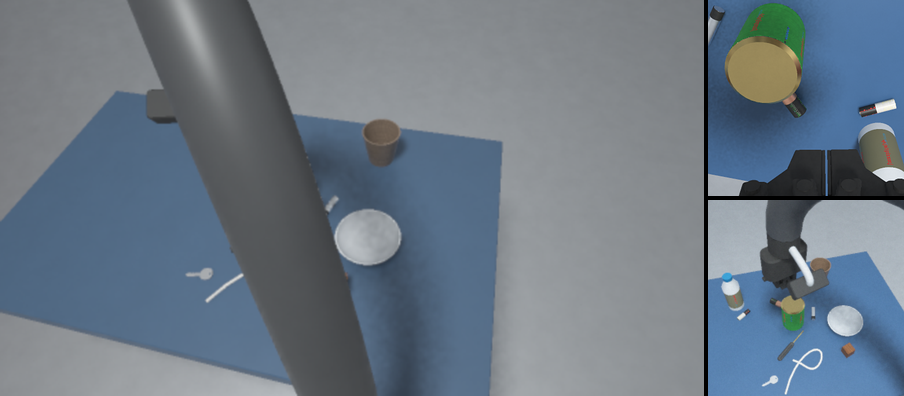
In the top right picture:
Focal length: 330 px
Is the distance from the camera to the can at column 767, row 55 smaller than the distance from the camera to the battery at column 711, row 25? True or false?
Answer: True.
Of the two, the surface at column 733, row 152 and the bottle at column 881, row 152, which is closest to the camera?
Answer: The bottle at column 881, row 152.
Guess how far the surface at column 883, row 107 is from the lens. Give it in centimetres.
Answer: 44.5 centimetres.
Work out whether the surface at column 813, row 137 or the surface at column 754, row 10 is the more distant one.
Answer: The surface at column 813, row 137.
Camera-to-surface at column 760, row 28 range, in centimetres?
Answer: 31.4 centimetres.
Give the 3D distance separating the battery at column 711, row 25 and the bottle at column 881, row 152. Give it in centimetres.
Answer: 26.4 centimetres.
